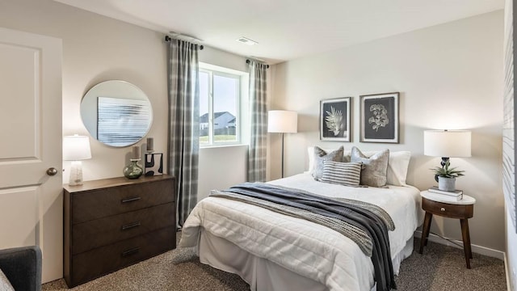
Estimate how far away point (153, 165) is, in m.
2.941
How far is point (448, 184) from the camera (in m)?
2.611
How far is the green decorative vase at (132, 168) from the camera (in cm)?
269.1
